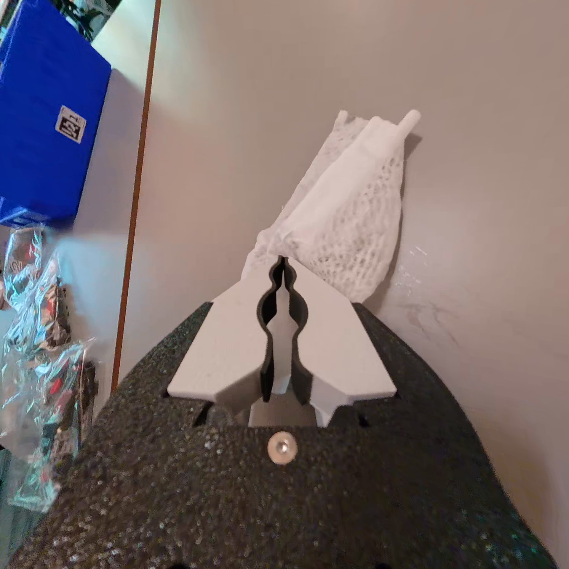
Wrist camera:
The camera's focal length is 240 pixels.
Compute the norm of the vector from pixel x=105, y=210 to pixel x=483, y=52.
1. 27 cm
2. 40 cm
3. 87 cm
4. 59 cm
2. 40 cm
Let me know the depth of pixel x=483, y=52.
1. 37 cm
2. 21 cm
3. 12 cm
3. 12 cm
Find the depth of pixel x=3, y=128.
1. 30 cm
2. 19 cm
1. 30 cm
